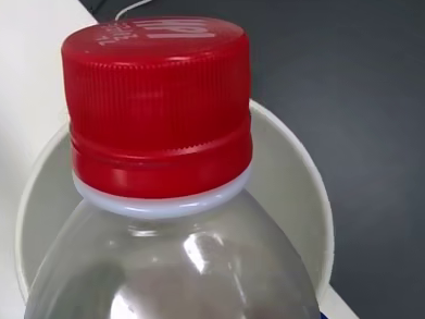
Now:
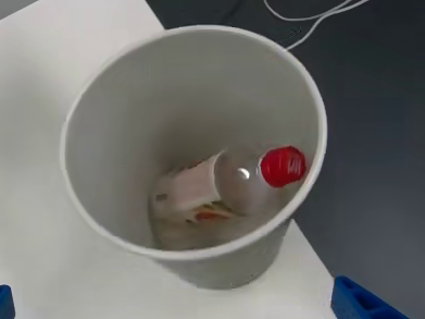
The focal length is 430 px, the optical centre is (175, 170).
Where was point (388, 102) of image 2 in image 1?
[318, 8]
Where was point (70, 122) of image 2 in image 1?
[22, 236]
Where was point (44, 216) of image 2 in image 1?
[0, 262]
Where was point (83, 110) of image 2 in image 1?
[33, 212]
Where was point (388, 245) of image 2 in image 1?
[335, 158]
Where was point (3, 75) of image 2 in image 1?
out of view
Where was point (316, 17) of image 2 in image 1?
out of view
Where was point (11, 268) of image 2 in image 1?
out of view
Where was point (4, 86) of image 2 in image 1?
out of view
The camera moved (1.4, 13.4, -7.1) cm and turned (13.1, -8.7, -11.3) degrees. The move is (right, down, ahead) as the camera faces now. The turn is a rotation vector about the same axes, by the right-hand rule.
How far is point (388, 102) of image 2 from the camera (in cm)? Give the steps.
Match in image 1: (318, 8)
Lens distortion: small
With the camera's turn undone = (318, 8) rotated by (-13.1, 8.7, 11.3) degrees = (406, 143)
Shift in y = 143 - 102 = 41 px
Pixels from centre = 143 - 170 = -27 px
Depth = (focal length · move down - pixels from centre · move ahead) / shift = (430 · 13.4 - (-27) · (-7.1)) / 41 = (5762 - 191.7) / 41 = 5570.3 / 41 = 135.9 cm
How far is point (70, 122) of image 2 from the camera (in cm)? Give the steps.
Match in image 1: (22, 236)
Lens distortion: small
With the camera's turn undone = (22, 236) rotated by (-13.1, 8.7, 11.3) degrees = (66, 310)
Shift in y = 310 - 122 = 188 px
Pixels from centre = 310 - 170 = 140 px
Depth = (focal length · move down - pixels from centre · move ahead) / shift = (430 · 13.4 - 140 · (-7.1)) / 188 = (5762 - (-994)) / 188 = 6756 / 188 = 35.9 cm
